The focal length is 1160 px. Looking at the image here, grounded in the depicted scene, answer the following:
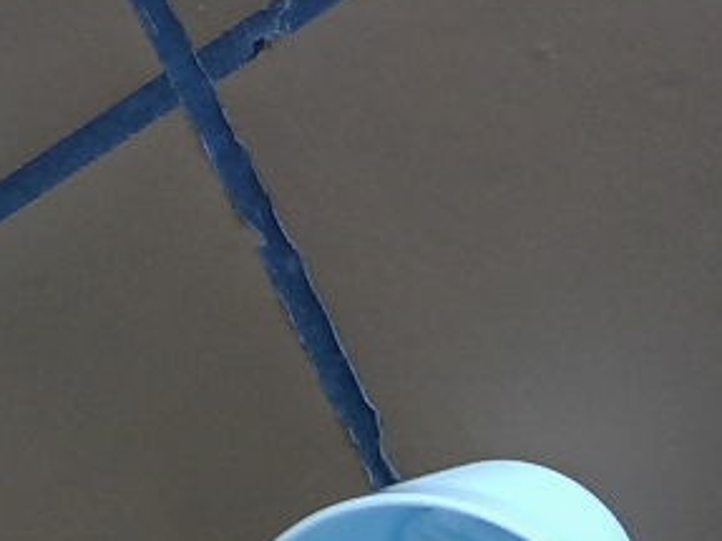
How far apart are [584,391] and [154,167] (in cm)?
11.9

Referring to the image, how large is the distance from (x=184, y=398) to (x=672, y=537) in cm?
11.9

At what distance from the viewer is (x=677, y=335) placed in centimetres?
25.7

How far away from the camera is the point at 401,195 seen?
274mm

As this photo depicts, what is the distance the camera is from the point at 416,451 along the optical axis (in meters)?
0.276

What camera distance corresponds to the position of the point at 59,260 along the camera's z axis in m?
0.304

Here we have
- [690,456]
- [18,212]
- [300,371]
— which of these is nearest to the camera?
[690,456]

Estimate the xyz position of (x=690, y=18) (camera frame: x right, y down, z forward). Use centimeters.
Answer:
(7.1, -5.5, 25.2)

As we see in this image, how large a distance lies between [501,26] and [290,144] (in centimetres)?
5.8

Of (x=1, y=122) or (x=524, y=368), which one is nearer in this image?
(x=524, y=368)

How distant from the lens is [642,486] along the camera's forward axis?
0.261 metres

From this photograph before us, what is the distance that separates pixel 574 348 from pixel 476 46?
0.072m

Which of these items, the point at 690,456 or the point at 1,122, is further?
the point at 1,122

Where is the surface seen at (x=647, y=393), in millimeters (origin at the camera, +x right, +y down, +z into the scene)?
(62, 26, 260)

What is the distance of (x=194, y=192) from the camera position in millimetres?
291

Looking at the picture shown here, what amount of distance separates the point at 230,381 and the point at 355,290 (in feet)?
0.132

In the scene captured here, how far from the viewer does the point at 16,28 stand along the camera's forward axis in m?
0.305

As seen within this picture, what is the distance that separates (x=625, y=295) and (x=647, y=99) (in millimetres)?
43

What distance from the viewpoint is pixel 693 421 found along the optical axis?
25.7 centimetres

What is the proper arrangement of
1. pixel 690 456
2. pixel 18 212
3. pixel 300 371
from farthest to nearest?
1. pixel 18 212
2. pixel 300 371
3. pixel 690 456

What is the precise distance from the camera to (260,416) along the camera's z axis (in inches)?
11.34

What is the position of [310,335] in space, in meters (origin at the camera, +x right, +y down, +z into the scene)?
(-0.012, 0.016, 0.283)

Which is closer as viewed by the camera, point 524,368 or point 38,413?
point 524,368
